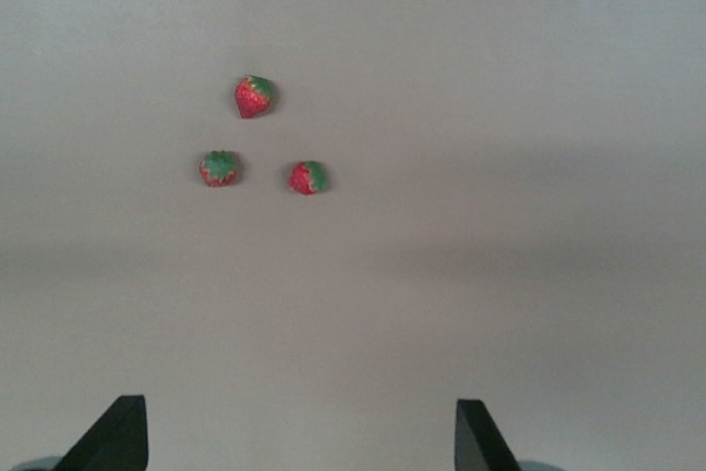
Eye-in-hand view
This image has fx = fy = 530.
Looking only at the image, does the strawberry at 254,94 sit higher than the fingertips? yes
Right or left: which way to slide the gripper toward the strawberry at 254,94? left
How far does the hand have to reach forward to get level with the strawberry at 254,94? approx. 29.8 centimeters
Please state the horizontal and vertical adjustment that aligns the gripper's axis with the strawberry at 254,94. 6.0 centimeters to the left, 13.2 centimeters up
